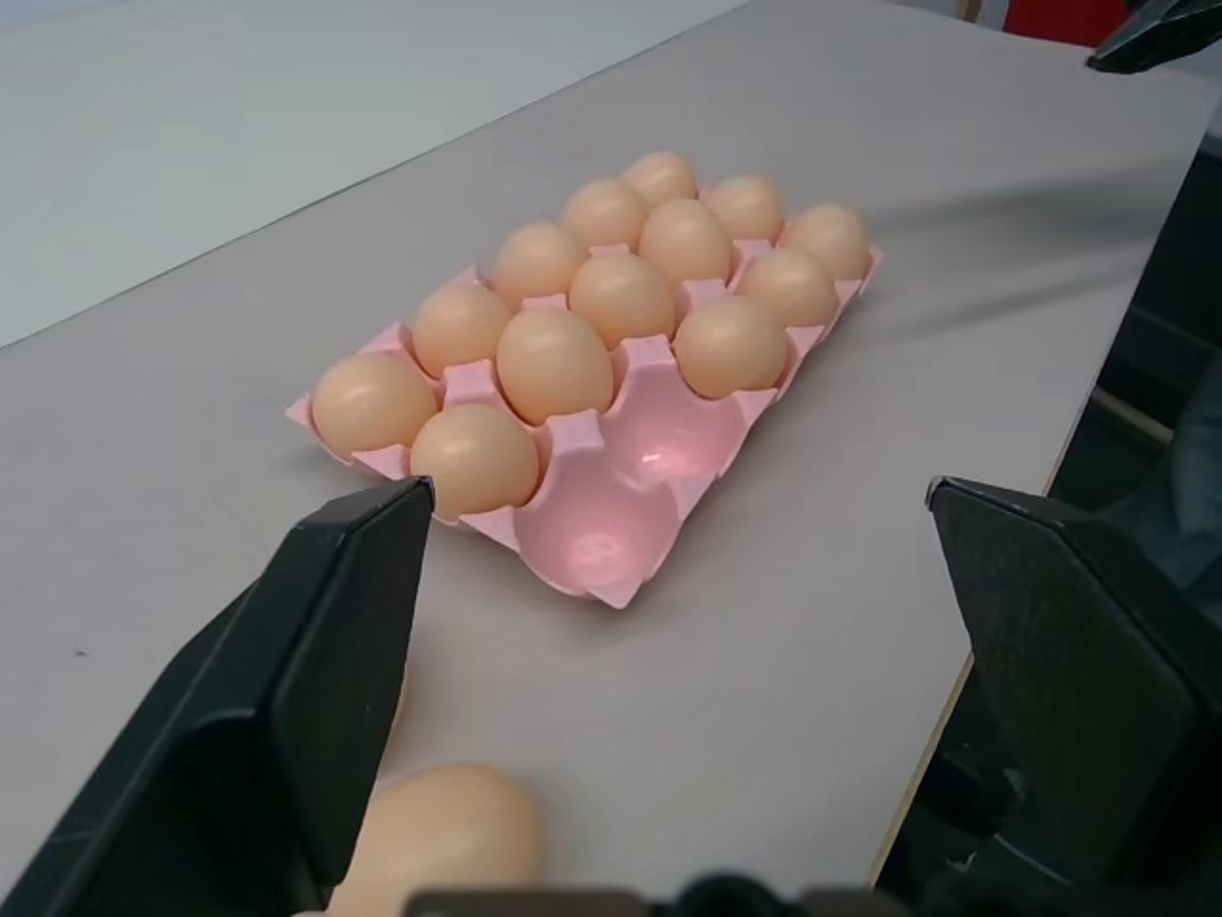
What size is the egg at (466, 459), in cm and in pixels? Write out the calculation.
Real span ≈ 3.8 cm
Edges: (411, 473), (534, 444)
Apparent span = √((534 - 411)² + (473 - 444)²) = 126 px
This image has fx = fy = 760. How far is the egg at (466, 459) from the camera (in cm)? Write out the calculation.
Distance = focal length × real span / apparent span = 760 × 3.8 / 126 = 22.9 cm
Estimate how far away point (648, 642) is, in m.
0.226
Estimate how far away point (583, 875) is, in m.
0.182
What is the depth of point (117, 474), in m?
0.261
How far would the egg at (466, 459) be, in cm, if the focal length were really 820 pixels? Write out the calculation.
Distance = focal length × real span / apparent span = 820 × 3.8 / 126 = 24.7 cm
